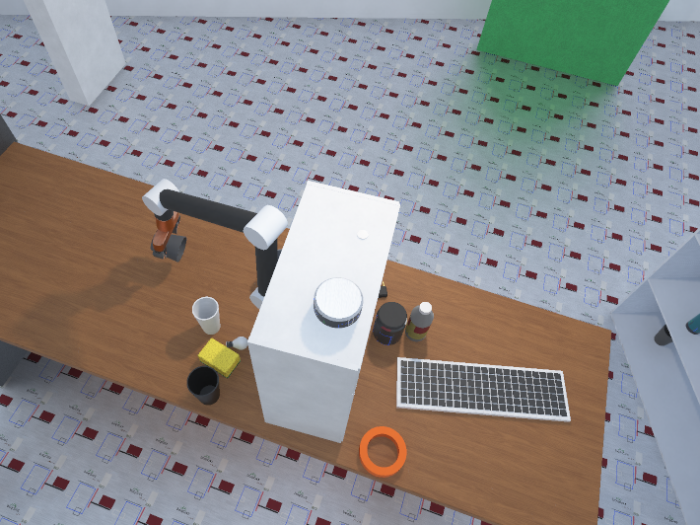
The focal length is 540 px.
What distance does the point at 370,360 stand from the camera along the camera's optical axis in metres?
1.424

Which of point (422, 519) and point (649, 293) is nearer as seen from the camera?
point (422, 519)

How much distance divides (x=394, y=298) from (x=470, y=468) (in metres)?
0.476

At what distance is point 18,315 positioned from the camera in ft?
4.653

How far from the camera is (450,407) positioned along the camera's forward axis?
136.0 cm

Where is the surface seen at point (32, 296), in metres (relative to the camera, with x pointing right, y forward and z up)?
(-0.860, 1.449, -0.092)

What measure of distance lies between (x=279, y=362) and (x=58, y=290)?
85.0cm

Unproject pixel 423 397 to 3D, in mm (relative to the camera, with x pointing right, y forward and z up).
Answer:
(183, 1368, -337)

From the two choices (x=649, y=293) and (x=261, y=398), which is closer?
(x=261, y=398)

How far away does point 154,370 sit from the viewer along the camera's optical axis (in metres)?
1.367

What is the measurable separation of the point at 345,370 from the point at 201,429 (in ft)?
4.329

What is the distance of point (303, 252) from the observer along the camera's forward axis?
1010 millimetres

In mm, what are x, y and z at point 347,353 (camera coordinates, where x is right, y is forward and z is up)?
(-4, 910, -153)

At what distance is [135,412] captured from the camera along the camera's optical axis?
2038 millimetres

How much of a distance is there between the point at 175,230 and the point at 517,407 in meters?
0.995

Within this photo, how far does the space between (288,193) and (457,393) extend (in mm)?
1531

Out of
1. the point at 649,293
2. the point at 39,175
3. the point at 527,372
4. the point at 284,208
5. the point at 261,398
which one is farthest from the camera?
the point at 284,208

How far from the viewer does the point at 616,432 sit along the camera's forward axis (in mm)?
2134

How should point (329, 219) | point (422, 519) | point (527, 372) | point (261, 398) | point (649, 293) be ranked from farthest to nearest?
1. point (649, 293)
2. point (422, 519)
3. point (527, 372)
4. point (261, 398)
5. point (329, 219)

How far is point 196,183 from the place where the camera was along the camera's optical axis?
8.634 ft

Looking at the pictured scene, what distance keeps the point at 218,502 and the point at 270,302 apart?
1.261 meters

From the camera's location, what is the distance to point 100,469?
1924 millimetres
